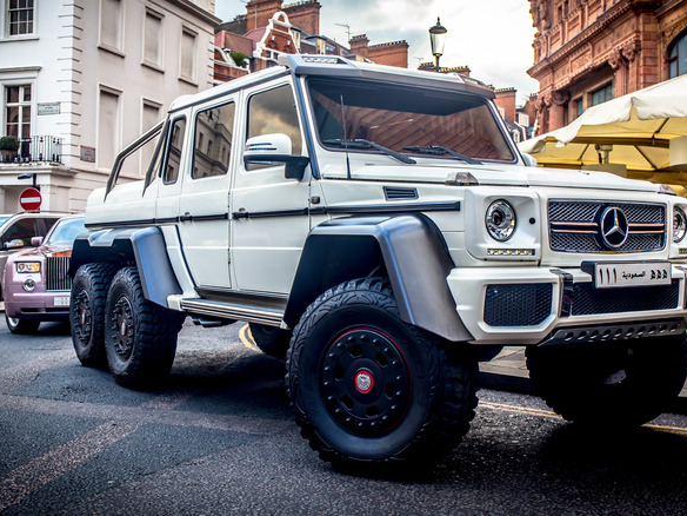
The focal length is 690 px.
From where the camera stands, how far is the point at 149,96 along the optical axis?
91.3ft

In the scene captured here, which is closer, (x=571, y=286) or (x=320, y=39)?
(x=571, y=286)

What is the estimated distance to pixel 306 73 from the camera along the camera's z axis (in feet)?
13.9

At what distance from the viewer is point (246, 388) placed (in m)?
5.82

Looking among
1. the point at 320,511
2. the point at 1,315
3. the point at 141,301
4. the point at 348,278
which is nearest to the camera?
the point at 320,511

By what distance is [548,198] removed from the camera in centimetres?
333

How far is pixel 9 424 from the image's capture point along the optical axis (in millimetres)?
4601

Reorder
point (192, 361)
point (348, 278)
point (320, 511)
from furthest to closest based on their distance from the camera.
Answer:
1. point (192, 361)
2. point (348, 278)
3. point (320, 511)

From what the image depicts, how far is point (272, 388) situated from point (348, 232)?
108 inches

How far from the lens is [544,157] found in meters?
11.8

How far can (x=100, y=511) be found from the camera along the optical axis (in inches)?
121

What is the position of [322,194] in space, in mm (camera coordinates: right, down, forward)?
(-116, -358, 3919)

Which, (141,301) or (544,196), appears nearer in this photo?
(544,196)

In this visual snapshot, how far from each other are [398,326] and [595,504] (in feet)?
3.92

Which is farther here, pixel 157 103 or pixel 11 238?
pixel 157 103

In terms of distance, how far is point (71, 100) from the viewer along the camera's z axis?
24486 mm

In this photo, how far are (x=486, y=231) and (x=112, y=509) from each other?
2.11 meters

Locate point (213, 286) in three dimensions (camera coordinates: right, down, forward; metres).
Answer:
(-0.93, 0.21, 4.95)

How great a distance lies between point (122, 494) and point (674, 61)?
23.3m

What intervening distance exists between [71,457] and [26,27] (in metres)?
25.9

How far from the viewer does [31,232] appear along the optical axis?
44.5ft

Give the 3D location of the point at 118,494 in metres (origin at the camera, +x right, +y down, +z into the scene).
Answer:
(-1.07, 1.13, 3.31)

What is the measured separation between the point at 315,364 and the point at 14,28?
26928 mm
